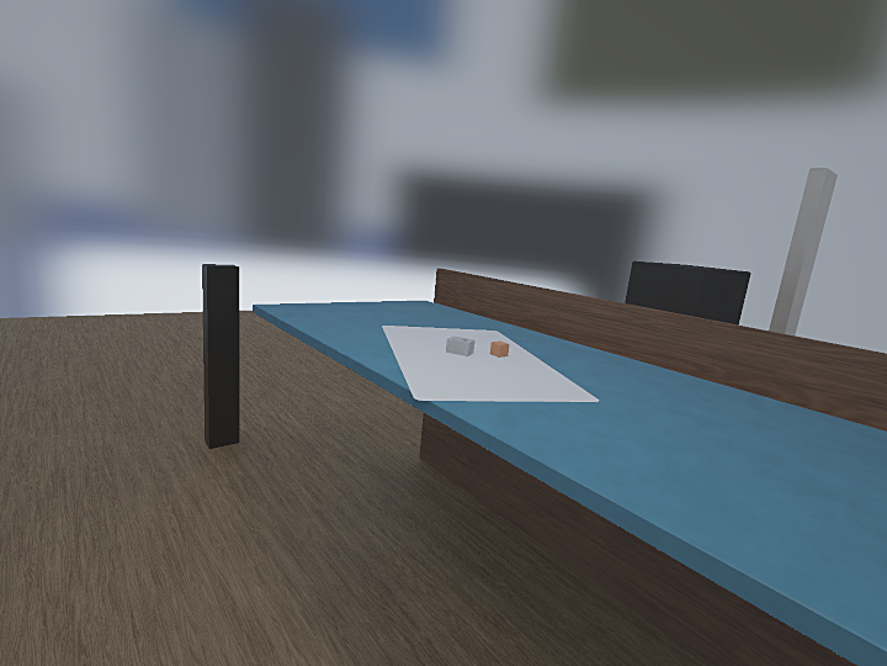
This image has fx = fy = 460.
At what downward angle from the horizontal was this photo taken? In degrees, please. 12 deg
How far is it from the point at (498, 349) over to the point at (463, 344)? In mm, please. 92 millimetres
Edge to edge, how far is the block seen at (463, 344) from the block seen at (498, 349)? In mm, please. 43 millimetres
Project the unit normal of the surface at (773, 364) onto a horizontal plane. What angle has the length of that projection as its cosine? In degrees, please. 0 deg
